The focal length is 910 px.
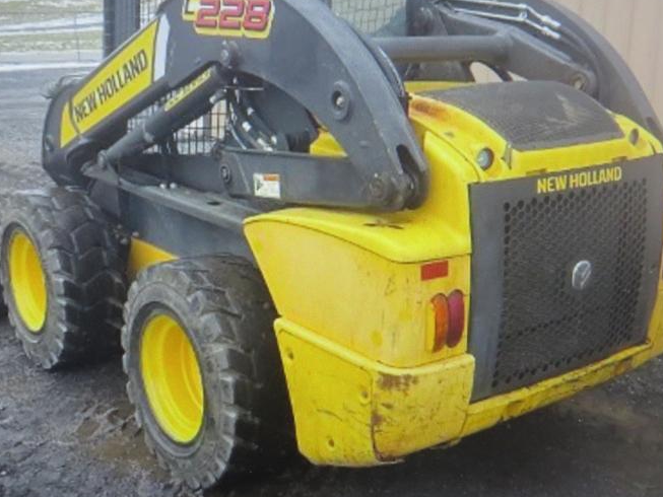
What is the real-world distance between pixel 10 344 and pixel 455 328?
285cm

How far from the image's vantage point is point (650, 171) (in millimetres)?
3206

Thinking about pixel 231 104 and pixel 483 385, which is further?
pixel 231 104

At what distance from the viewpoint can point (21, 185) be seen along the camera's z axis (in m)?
8.76

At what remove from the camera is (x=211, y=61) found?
3.23 meters

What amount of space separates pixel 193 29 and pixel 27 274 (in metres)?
1.93

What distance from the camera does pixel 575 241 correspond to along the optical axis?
9.80ft

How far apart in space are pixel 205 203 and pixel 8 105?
1264cm

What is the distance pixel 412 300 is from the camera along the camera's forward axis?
2581 millimetres

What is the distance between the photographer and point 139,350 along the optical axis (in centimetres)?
348

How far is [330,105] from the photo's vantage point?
2781 mm

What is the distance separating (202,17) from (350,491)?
1.80 metres

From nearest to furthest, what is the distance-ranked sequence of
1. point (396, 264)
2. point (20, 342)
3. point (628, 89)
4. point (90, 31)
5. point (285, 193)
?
point (396, 264) < point (285, 193) < point (628, 89) < point (20, 342) < point (90, 31)

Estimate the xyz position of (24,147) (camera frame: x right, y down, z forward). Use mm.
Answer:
(-3739, -1230, 10984)

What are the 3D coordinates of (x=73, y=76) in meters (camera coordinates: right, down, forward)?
(-1.28, -0.85, 4.47)

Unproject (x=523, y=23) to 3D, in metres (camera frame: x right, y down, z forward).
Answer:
(0.85, -0.99, 4.03)

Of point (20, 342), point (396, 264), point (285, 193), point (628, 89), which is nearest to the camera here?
point (396, 264)

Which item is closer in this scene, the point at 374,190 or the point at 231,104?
the point at 374,190

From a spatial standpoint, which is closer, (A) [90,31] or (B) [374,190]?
(B) [374,190]

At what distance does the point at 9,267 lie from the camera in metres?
4.63

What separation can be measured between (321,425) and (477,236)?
754 millimetres

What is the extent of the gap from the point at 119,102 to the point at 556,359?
2.07 m

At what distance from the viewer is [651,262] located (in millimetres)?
3256
